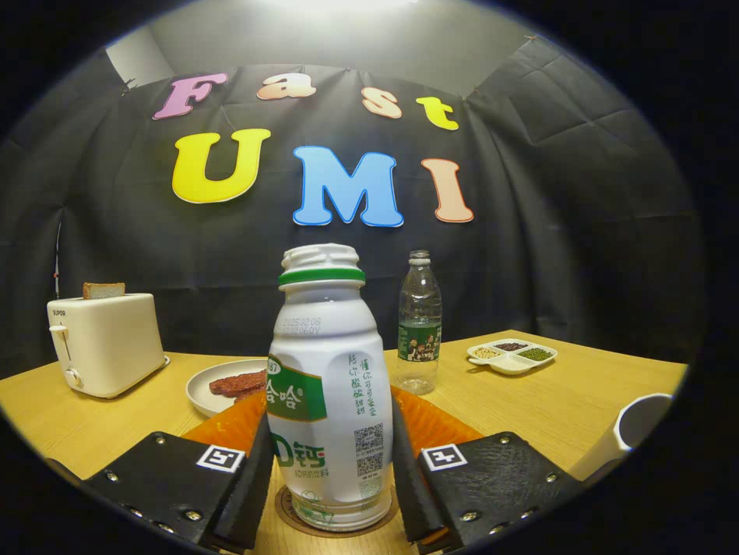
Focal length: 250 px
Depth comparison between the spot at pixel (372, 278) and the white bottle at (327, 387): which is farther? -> The spot at pixel (372, 278) is more distant.
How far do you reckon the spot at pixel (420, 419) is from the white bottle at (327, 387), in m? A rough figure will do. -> The distance is about 0.05 m.
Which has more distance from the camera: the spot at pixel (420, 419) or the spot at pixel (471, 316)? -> The farther one is the spot at pixel (471, 316).
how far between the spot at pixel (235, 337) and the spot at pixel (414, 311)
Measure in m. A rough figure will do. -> They're about 0.51 m apart.
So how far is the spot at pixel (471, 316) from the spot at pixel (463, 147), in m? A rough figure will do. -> Best guess: 0.80 m.
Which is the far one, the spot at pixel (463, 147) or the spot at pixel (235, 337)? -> That's the spot at pixel (463, 147).
